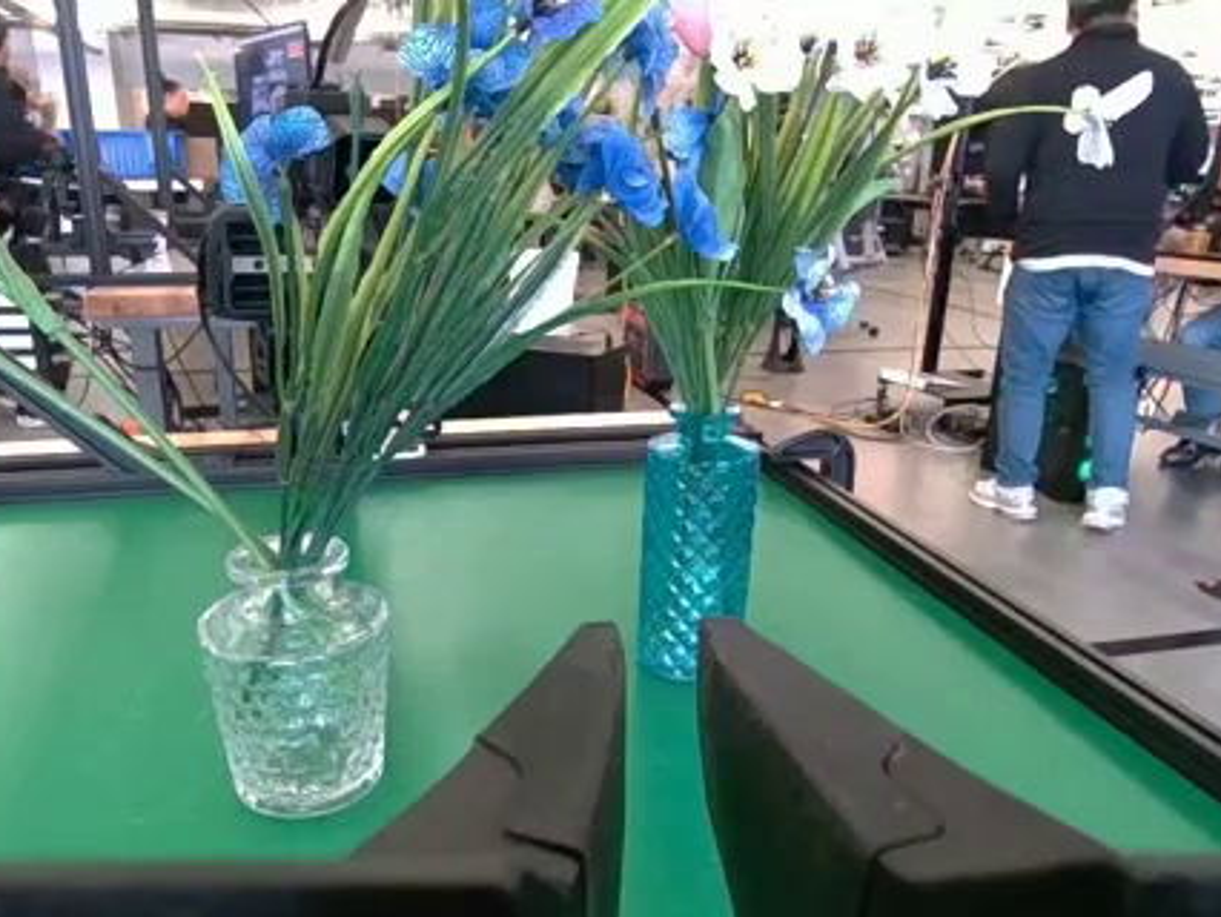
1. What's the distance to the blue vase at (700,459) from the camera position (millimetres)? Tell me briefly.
Relative to the camera, the blue vase at (700,459) sits at a depth of 419 mm.
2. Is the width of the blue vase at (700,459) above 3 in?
No.
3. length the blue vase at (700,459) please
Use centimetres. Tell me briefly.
The longest measurement of the blue vase at (700,459) is around 12.7 cm.
